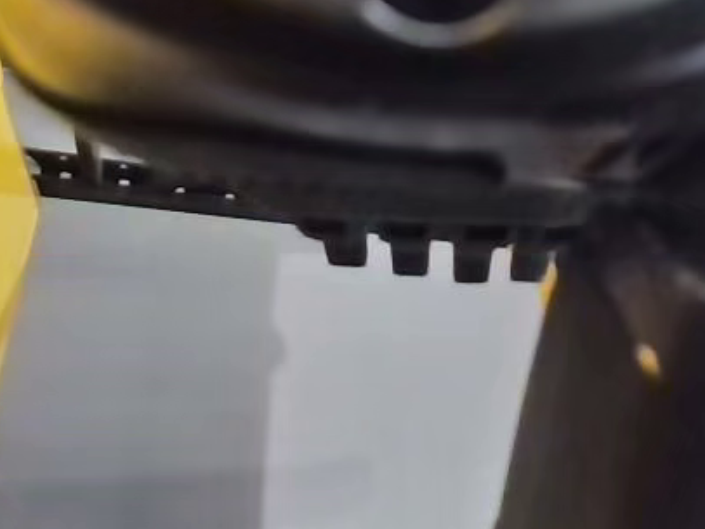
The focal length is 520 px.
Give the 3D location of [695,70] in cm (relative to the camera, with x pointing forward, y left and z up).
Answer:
(4.3, -3.0, 1.7)

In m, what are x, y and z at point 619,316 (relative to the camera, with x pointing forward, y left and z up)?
(0.048, -0.027, -0.005)

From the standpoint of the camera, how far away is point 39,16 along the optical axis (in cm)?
5.3

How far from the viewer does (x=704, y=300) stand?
0.04 metres

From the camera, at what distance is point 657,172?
0.05 meters

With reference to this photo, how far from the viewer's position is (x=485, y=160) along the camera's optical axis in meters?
0.05

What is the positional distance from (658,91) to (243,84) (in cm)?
3.8

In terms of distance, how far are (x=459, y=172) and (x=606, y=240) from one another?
18 millimetres

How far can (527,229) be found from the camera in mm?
81

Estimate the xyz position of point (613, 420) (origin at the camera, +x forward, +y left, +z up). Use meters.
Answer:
(0.048, -0.026, -0.016)

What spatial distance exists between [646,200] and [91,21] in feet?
0.18

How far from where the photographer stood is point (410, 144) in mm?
54

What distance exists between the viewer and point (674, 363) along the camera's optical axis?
0.141ft

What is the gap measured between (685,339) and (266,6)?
0.157ft

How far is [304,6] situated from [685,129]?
0.04 m

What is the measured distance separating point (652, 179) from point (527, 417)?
3.1cm

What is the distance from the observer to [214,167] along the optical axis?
66 mm

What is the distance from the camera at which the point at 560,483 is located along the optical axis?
0.175ft
